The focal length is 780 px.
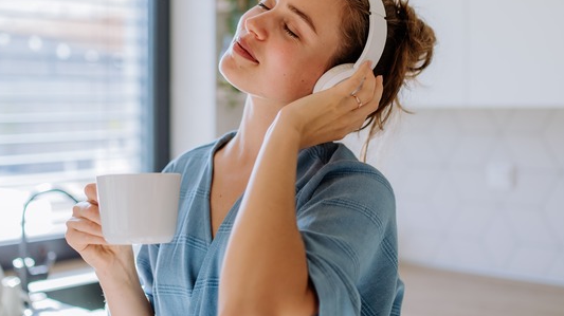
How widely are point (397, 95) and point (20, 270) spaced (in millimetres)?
1323

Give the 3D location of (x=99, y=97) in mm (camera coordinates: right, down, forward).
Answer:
(-655, -217, 2793)

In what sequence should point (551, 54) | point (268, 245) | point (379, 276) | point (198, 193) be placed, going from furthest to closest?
point (551, 54), point (198, 193), point (379, 276), point (268, 245)

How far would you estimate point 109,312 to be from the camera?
1.22 metres

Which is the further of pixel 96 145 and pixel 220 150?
pixel 96 145

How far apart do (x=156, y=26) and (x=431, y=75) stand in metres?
1.20

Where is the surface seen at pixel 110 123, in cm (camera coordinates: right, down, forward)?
(-63, -13, 285)

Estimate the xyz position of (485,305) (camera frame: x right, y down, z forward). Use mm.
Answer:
(559, 407, 2169)

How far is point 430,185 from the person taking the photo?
266 cm

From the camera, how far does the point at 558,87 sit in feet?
6.61

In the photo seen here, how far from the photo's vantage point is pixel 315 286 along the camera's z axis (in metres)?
0.83

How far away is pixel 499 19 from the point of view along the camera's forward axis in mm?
2093

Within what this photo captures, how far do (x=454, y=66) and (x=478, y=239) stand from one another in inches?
26.0

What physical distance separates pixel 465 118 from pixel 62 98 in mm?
1354

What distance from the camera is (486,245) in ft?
8.35

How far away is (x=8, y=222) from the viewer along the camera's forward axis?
248 cm

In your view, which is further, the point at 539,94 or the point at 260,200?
the point at 539,94

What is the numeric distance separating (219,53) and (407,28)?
176 centimetres

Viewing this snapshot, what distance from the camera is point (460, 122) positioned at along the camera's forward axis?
257cm

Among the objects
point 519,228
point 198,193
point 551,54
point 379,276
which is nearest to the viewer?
point 379,276

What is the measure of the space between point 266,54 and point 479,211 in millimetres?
1636

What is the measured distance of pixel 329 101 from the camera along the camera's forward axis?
3.24 feet

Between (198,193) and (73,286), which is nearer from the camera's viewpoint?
(198,193)
